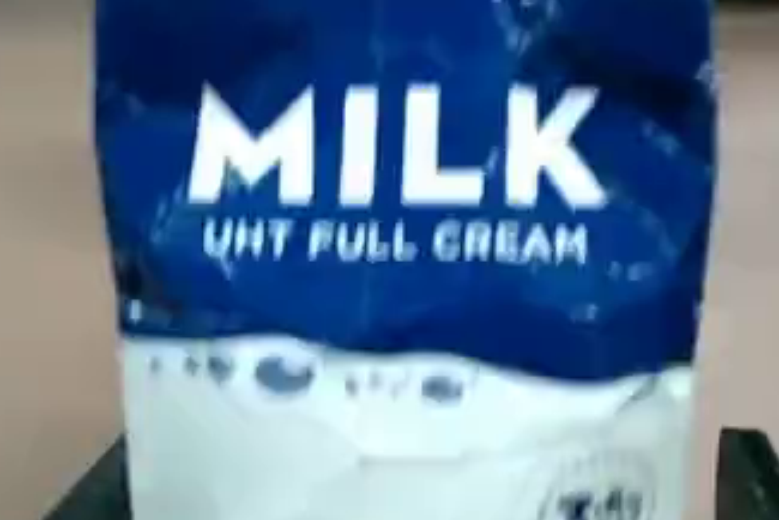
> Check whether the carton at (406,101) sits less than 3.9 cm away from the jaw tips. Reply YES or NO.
NO
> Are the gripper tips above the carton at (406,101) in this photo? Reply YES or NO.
NO
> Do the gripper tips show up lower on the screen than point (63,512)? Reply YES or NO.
NO
